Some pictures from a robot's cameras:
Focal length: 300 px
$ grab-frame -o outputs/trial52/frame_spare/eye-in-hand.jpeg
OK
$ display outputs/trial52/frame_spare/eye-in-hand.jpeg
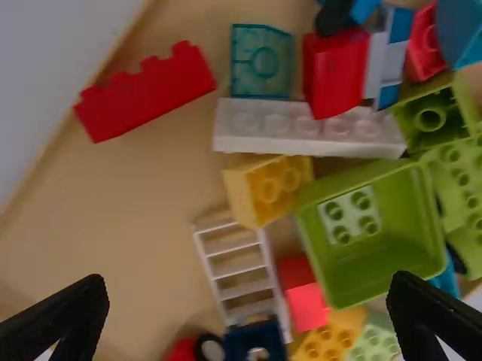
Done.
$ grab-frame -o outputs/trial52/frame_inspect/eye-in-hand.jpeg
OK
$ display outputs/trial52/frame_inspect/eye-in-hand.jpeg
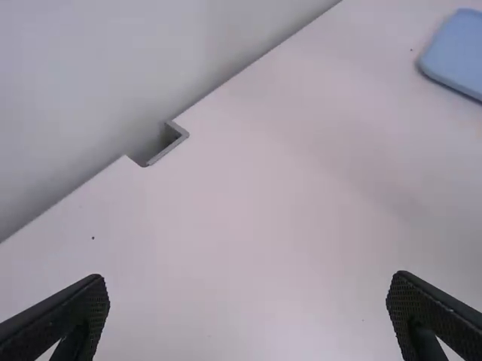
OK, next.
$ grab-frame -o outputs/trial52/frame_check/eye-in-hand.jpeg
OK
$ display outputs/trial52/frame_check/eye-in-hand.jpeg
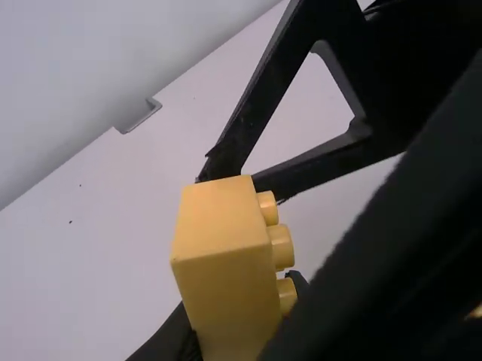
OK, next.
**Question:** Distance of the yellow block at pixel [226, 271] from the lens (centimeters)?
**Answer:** 5.6

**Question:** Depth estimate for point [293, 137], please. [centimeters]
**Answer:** 32.7

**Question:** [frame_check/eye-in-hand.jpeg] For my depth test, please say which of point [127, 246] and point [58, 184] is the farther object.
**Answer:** point [58, 184]

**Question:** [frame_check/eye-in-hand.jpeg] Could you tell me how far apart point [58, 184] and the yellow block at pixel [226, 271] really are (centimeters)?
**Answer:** 37.3

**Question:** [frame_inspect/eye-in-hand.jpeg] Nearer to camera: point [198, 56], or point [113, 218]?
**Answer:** point [113, 218]

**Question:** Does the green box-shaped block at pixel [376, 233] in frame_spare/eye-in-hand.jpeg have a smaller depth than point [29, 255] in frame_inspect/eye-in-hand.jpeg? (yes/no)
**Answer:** Yes

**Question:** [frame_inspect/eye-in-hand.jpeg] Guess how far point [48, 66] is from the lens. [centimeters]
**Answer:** 22.1

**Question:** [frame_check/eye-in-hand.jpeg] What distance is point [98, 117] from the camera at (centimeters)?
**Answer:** 39.7

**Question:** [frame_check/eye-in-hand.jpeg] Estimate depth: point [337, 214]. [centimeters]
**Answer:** 26.7

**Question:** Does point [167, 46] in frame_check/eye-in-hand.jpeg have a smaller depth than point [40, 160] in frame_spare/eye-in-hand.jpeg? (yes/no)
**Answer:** No

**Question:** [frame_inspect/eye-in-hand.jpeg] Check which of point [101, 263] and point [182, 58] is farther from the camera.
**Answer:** point [182, 58]

